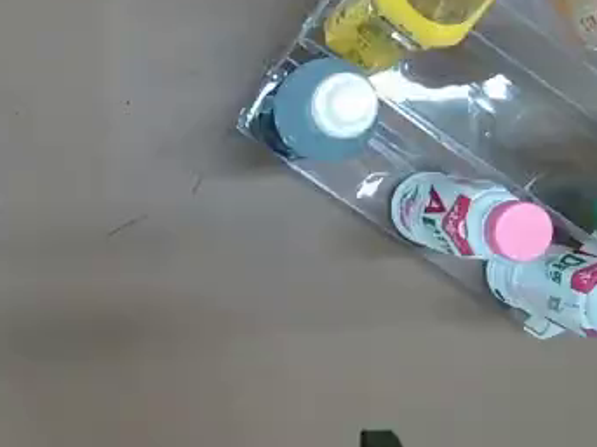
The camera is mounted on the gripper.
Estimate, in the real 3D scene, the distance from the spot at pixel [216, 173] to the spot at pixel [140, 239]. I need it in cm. 9.5 cm
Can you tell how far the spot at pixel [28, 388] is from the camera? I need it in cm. 61.8 cm
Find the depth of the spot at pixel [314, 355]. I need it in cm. 65.7 cm
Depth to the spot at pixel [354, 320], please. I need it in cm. 66.0 cm
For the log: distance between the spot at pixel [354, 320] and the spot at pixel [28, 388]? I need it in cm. 31.7 cm
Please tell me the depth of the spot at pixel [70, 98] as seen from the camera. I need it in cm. 59.4 cm
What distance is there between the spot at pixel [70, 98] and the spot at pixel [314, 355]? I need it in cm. 33.4 cm
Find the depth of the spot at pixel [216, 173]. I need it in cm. 62.3 cm
